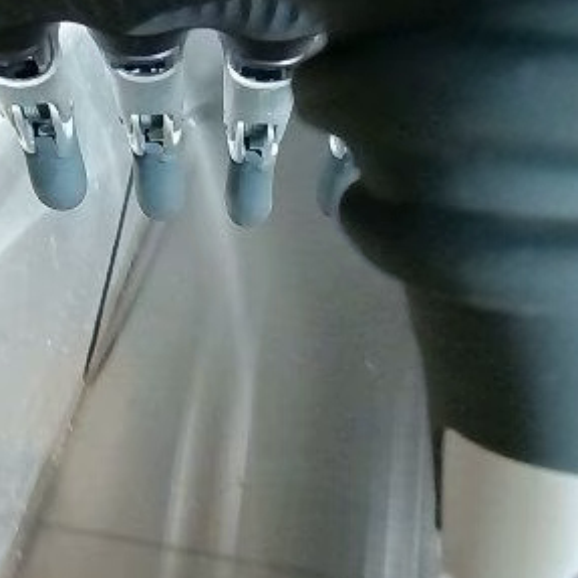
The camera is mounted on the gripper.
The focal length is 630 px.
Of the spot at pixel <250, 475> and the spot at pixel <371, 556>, the spot at pixel <250, 475> is lower.
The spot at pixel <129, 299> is 1.9 cm above the work surface.
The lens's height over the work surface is 22.7 cm.
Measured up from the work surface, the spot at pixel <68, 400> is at 0.0 cm.
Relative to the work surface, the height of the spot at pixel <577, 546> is 23.4 cm.
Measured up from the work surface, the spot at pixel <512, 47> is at 22.8 cm.
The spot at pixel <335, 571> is 16.2 cm above the work surface.
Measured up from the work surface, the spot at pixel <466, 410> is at 22.4 cm.
